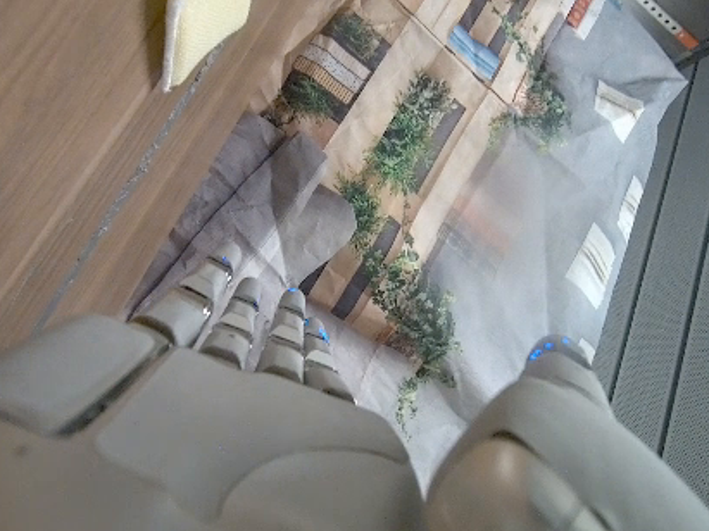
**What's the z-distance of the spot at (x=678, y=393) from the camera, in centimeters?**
138.9 cm.

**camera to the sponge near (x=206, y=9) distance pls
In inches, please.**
10.3 in.

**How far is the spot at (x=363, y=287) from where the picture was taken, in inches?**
27.1 in.

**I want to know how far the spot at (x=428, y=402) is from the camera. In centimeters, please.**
73.3 cm.

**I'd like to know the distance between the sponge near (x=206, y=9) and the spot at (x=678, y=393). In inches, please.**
67.6 in.

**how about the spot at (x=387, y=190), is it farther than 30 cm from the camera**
Yes.

